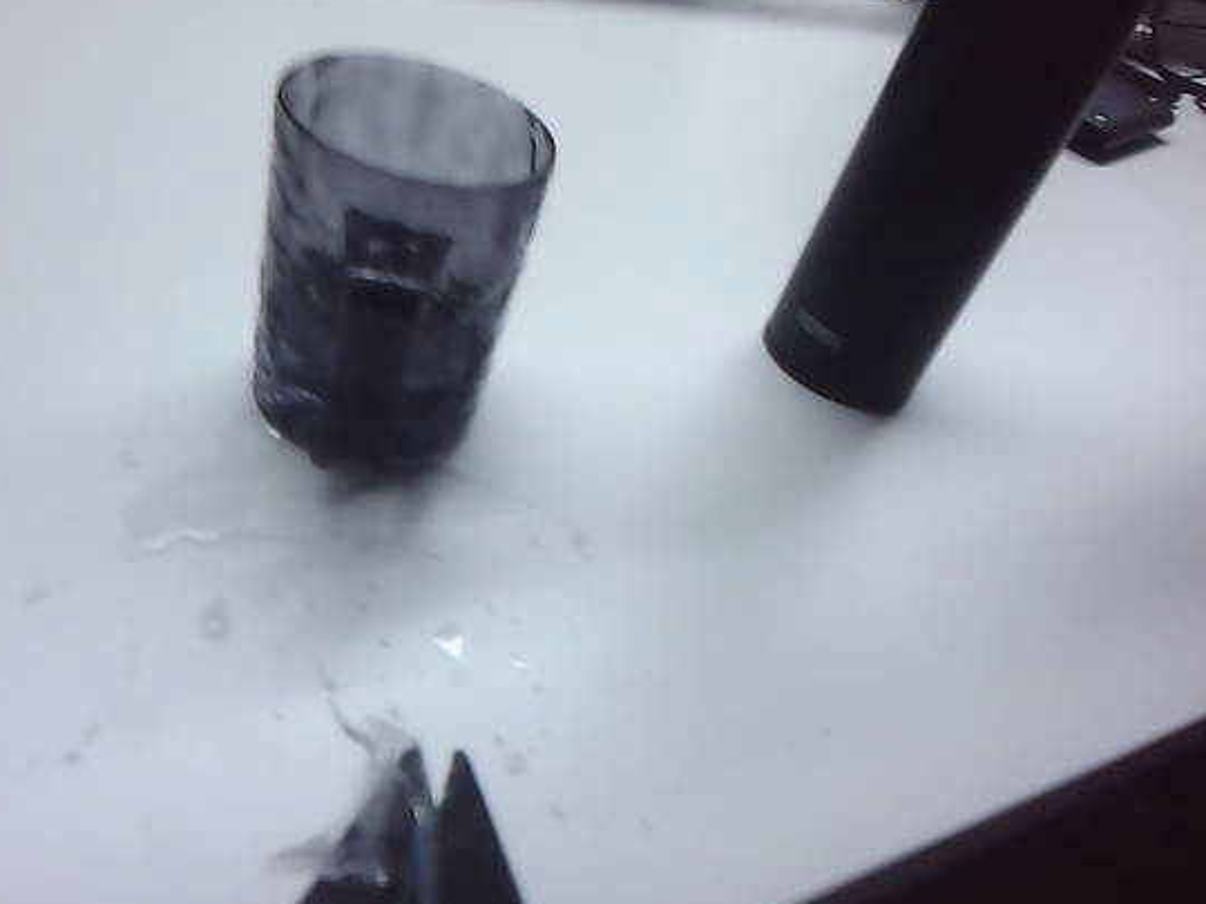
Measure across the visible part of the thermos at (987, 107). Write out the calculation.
Physical size ~ 6.3 cm
Edge pixels: (901, 55), (1059, 151)
Size in pixels = sqrt((1059 - 901)**2 + (151 - 55)**2) = 185 px
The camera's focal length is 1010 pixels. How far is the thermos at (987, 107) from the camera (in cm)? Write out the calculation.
Depth = focal length * physical size / size in pixels = 1010 * 6.3 / 185 = 34.4 cm
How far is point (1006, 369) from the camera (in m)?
0.463
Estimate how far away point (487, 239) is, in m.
0.263
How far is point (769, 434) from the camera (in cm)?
37.4
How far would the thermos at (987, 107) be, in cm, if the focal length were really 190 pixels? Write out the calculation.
Depth = focal length * physical size / size in pixels = 190 * 6.3 / 185 = 6.5 cm
